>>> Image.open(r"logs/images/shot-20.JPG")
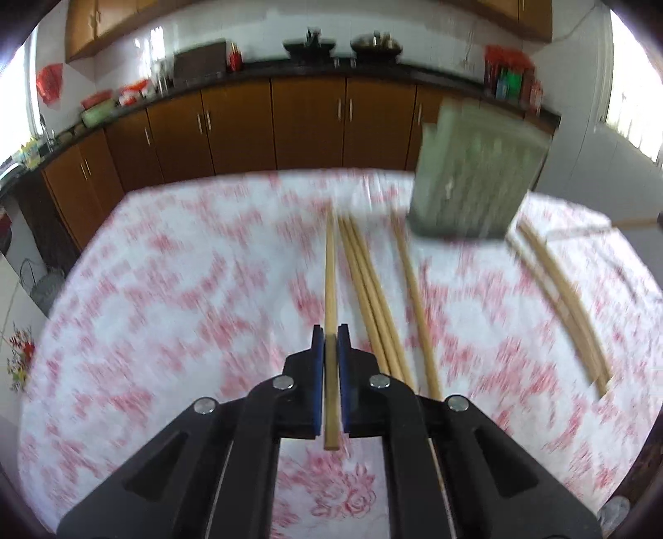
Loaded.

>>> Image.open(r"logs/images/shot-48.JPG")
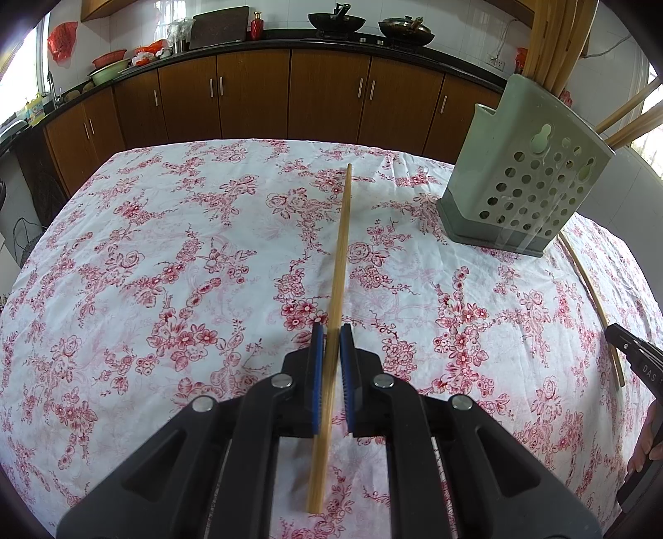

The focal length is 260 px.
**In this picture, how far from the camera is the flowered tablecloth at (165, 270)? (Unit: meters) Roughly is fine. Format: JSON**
{"value_m": 0.14}

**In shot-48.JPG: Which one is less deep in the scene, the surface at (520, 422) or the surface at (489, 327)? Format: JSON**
{"value": "surface at (520, 422)"}

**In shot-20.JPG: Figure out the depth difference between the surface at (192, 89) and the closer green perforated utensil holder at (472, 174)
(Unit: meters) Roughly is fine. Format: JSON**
{"value_m": 0.72}

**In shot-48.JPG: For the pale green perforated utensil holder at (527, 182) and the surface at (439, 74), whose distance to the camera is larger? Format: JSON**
{"value": "surface at (439, 74)"}

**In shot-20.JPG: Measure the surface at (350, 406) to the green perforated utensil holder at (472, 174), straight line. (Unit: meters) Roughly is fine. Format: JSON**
{"value_m": 0.22}

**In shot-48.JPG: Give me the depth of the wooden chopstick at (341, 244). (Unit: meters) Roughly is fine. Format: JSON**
{"value_m": 0.16}

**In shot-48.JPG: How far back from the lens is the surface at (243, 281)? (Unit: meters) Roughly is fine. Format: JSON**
{"value_m": 0.14}

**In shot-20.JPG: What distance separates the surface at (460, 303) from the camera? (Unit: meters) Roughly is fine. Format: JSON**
{"value_m": 0.20}

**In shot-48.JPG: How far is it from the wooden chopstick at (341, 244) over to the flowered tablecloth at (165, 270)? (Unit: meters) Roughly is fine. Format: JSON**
{"value_m": 0.12}

